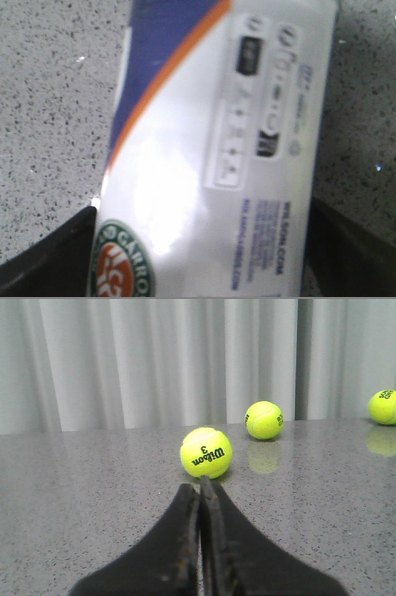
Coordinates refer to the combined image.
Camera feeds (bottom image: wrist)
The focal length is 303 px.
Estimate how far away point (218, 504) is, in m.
0.09
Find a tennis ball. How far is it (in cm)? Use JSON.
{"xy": [206, 452], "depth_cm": 37.0}
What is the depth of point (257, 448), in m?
0.50
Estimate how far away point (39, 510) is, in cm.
35.4
